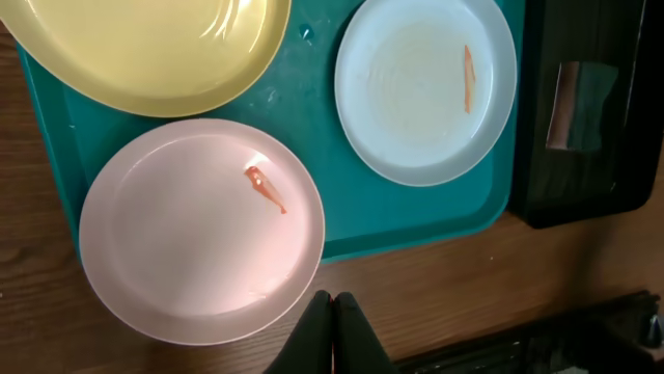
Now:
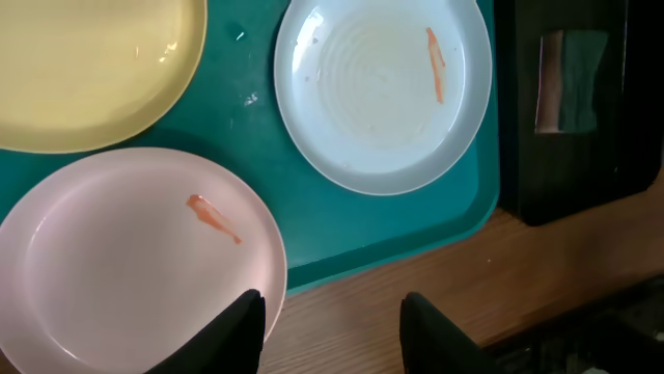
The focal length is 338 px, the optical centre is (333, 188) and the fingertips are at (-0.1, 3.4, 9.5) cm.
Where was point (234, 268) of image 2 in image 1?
[277, 234]
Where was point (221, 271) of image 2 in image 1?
[266, 235]
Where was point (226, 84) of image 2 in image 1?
[291, 75]
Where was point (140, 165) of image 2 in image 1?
[215, 134]
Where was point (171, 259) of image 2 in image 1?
[226, 220]
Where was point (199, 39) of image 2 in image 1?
[280, 32]
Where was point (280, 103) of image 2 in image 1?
[337, 95]
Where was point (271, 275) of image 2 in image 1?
[307, 246]
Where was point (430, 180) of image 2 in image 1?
[451, 177]
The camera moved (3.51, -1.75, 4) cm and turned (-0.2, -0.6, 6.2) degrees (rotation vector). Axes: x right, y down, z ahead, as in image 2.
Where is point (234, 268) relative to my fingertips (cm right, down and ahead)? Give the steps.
Match in image 1: (277, 234)
Lens distortion: small
With the camera's turn undone = (277, 234) rotated by (0.2, 0.6, -6.2) degrees = (286, 238)
Disparity in x = 286 - 234 = 52 px
Pixels from centre = 286 - 333 = -47 px
Depth = (focal length · move right - pixels from centre · move ahead) / disparity = (338 · 3.51 - (-47) · 4) / 52 = (1186.38 - (-188)) / 52 = 1374.38 / 52 = 26.4 cm
Right of the camera = (x - centre x) · depth / focal length = (234 - 333) · 26.4 / 338 = -7.7 cm
Down from the camera = (y - centre y) · depth / focal length = (268 - 188) · 26.4 / 338 = 6.2 cm
Offset = (right, down, depth) - fingertips = (-7.7, 6.2, 26.4) - (-0.1, 3.4, 9.5) = (-7.6, 2.8, 16.9) cm
Would closing now pinch that exact spot? no
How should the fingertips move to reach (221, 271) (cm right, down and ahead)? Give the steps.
Match in image 1: (266, 235)
Lens distortion: small
With the camera's turn undone = (266, 235) rotated by (0.2, 0.6, -6.2) degrees = (275, 240)
Disparity in x = 275 - 221 = 54 px
Pixels from centre = 275 - 333 = -58 px
Depth = (focal length · move right - pixels from centre · move ahead) / disparity = (338 · 3.51 - (-58) · 4) / 54 = (1186.38 - (-232)) / 54 = 1418.38 / 54 = 26.3 cm
Right of the camera = (x - centre x) · depth / focal length = (221 - 333) · 26.3 / 338 = -8.7 cm
Down from the camera = (y - centre y) · depth / focal length = (271 - 188) · 26.3 / 338 = 6.5 cm
Offset = (right, down, depth) - fingertips = (-8.7, 6.5, 26.3) - (-0.1, 3.4, 9.5) = (-8.6, 3.1, 16.8) cm
Would closing now pinch that exact spot? no
